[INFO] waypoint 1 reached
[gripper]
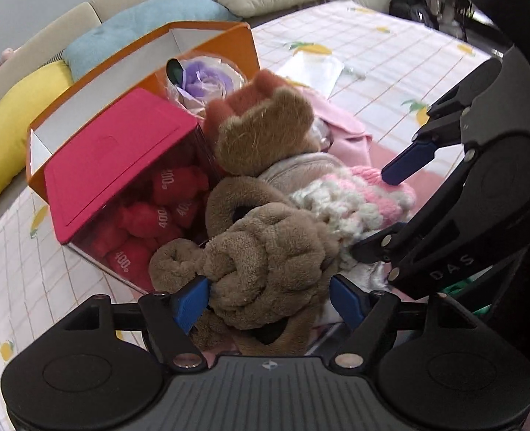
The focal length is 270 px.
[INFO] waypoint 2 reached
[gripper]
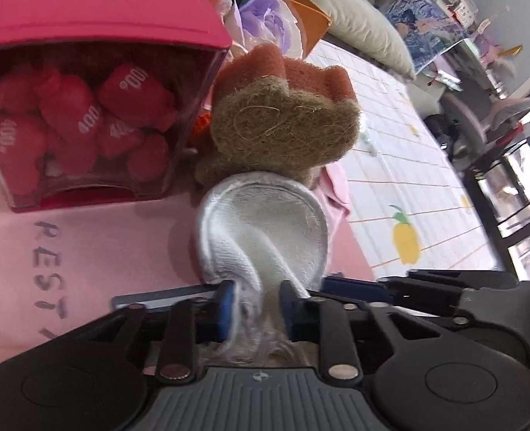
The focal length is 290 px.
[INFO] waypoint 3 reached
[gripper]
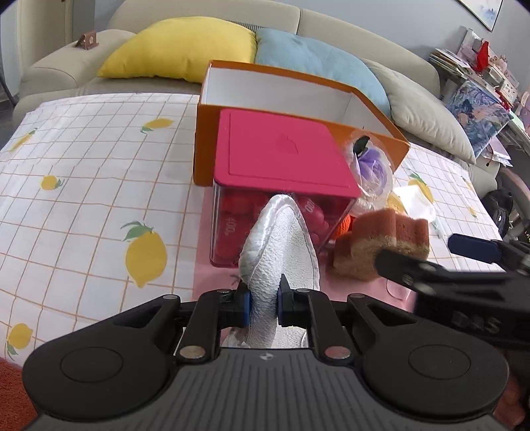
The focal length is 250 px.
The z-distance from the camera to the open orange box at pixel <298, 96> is 17.3 inches.
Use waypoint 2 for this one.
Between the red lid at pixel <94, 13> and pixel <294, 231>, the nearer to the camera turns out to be the red lid at pixel <94, 13>.
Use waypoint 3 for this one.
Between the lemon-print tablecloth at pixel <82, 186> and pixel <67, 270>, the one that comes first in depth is pixel <67, 270>.
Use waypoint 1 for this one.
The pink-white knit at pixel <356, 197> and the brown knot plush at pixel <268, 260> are 3.2 inches apart.
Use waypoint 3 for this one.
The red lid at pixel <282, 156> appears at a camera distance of 7.8 inches.
